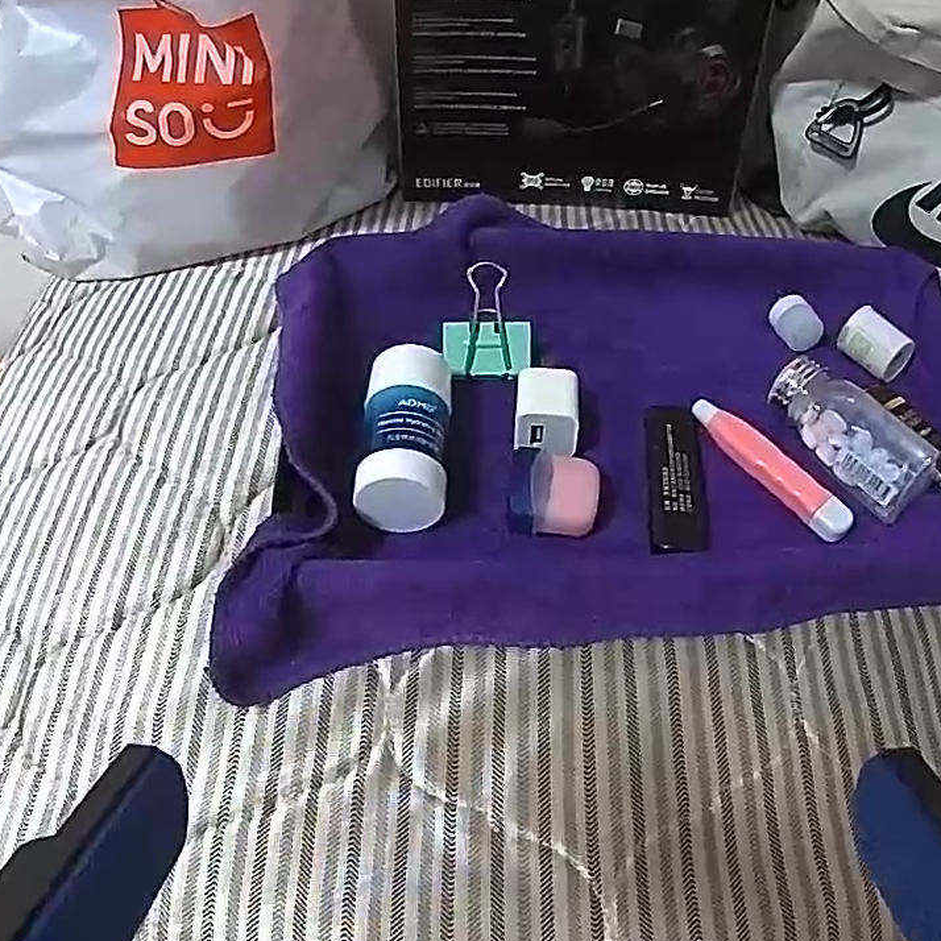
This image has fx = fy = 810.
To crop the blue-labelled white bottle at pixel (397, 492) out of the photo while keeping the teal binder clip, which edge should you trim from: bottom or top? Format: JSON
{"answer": "bottom"}
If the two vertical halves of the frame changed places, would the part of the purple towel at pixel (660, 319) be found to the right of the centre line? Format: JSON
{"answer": "no"}
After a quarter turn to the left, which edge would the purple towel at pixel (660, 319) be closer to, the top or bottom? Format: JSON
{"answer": "top"}
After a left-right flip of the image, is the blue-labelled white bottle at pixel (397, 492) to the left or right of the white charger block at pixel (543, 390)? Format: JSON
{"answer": "right"}
